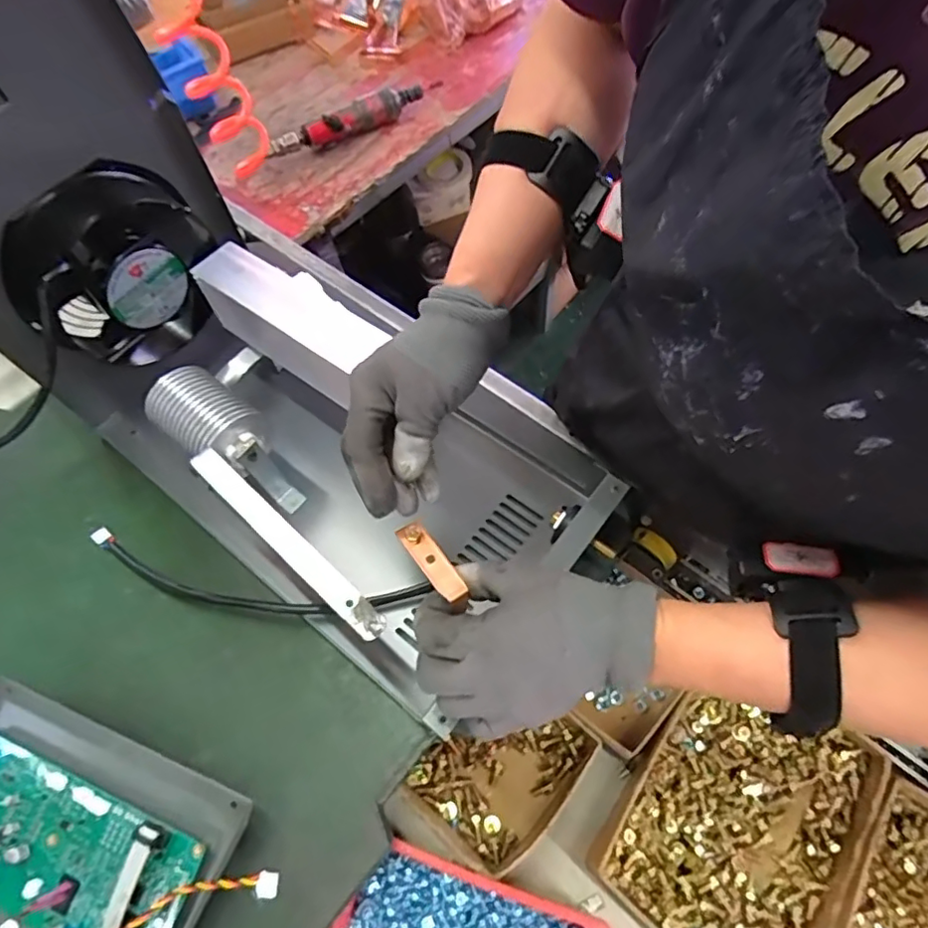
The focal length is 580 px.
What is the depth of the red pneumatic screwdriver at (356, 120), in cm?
84.3
